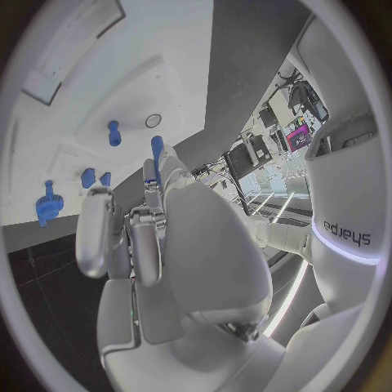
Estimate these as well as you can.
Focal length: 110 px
When you look at this photo, can you tell me which of the two, the spot at (139,192) or the spot at (162,104), is positioned farther away from the camera that took it?
Answer: the spot at (139,192)
I'd like the distance from the camera to the spot at (180,81).
Answer: roughly 10.0 centimetres
is the camera less than 5 centimetres away from the spot at (117,127)
Answer: no
